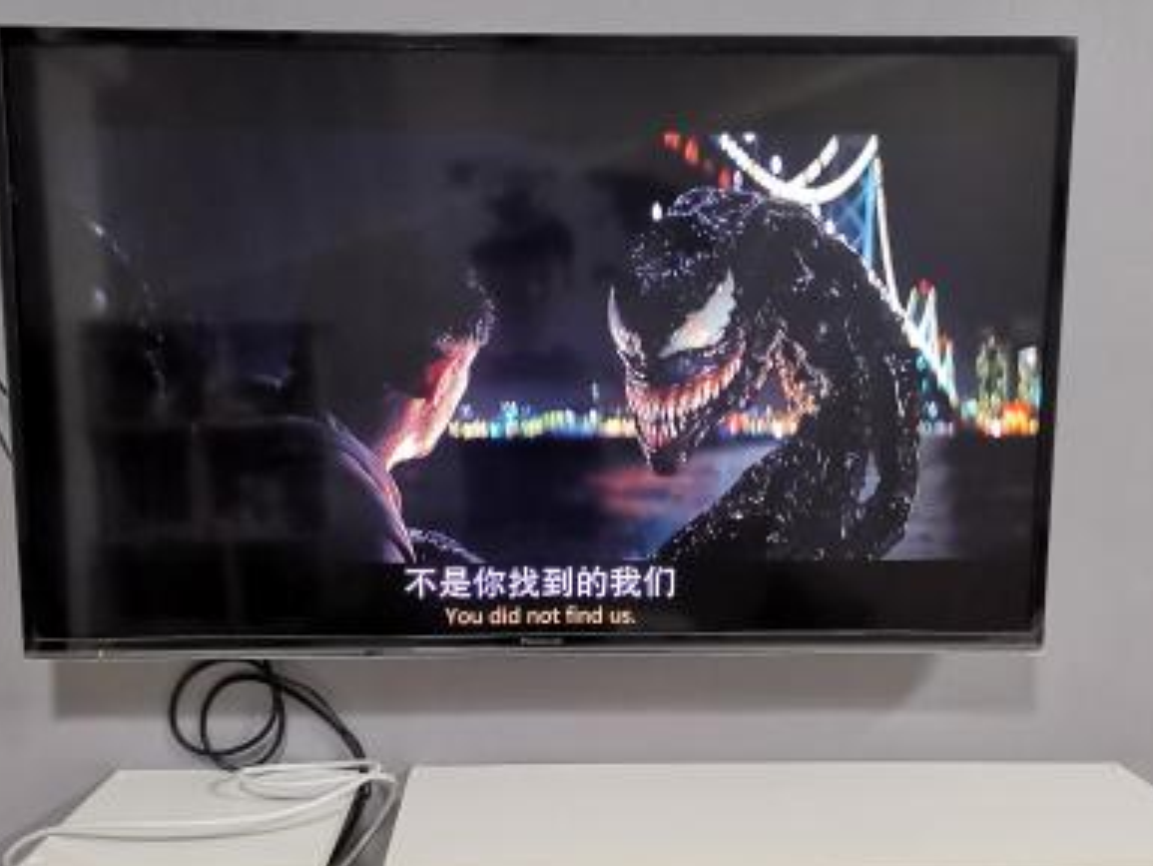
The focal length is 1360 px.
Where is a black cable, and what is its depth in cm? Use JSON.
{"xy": [259, 744], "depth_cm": 128.8}
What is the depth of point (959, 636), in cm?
123.7
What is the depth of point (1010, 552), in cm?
123.2
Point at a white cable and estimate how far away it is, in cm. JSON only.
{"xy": [253, 783], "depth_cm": 124.0}
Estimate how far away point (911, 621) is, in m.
1.236
